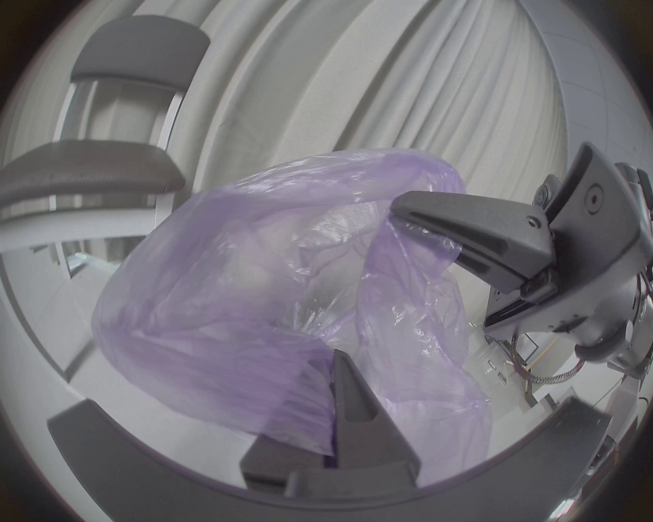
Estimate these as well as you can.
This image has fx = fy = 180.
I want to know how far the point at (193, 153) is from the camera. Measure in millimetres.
269
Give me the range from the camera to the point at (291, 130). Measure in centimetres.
34.5
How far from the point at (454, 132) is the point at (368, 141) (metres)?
0.385
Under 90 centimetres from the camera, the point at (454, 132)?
Yes
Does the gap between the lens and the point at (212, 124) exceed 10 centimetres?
Yes
